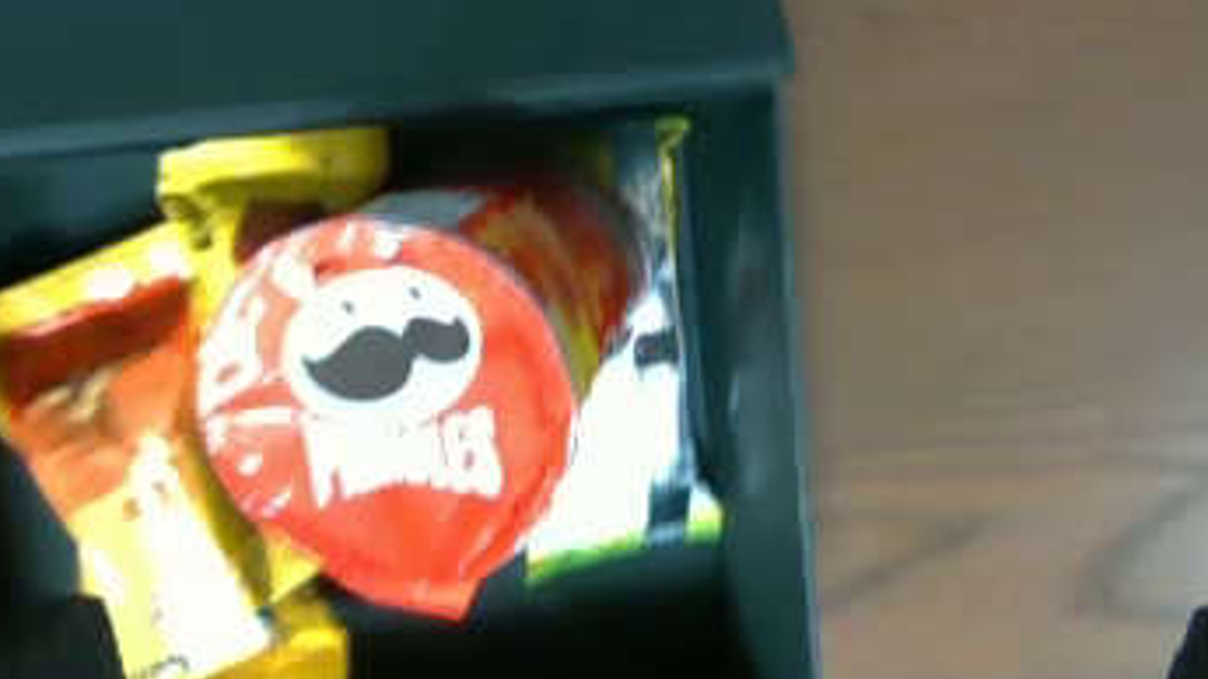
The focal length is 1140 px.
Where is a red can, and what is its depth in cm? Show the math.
Location: (421, 320)
Edges: (314, 553), (485, 188)
Size in the image = √((485 - 314)² + (553 - 188)²) = 403 px
Real size ≈ 7.5 cm
Distance = focal length × real size / size in the image = 1140 × 7.5 / 403 = 21.2 cm
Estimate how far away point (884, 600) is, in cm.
35.7
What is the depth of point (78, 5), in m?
0.214
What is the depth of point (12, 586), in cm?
28.9
